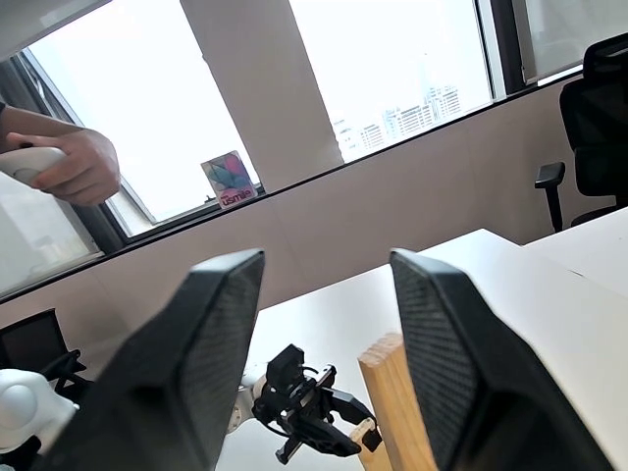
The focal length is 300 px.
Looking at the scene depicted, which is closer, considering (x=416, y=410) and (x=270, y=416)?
(x=416, y=410)

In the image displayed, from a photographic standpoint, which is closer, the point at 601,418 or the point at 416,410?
the point at 416,410

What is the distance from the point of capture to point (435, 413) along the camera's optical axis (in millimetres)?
76

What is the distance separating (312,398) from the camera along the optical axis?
0.322 metres

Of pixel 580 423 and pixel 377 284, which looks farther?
pixel 377 284

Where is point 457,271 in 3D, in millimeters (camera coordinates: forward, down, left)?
(80, 6, -37)

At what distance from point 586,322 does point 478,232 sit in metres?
0.425

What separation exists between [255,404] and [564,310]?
50.4 cm

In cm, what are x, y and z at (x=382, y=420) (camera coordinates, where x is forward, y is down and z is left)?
(20.4, 11.7, -4.2)

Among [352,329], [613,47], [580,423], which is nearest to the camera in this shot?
[580,423]

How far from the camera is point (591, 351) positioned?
16.02 inches

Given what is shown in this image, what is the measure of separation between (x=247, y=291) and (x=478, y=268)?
709 millimetres

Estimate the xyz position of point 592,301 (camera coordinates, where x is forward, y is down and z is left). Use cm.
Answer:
(48.5, 8.7, -44.5)

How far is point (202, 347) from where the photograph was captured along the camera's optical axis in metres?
0.064

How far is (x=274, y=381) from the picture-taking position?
316 millimetres

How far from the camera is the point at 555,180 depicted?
114.1 cm

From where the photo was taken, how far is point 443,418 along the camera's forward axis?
0.071 meters

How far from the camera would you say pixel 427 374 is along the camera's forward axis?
0.079 metres

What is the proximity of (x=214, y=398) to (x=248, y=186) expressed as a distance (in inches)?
71.45

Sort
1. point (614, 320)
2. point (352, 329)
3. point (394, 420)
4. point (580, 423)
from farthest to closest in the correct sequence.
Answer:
point (352, 329) → point (614, 320) → point (394, 420) → point (580, 423)

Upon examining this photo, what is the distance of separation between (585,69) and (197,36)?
6.033 ft

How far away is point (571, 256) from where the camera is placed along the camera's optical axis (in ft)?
1.995

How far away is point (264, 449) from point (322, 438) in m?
0.239
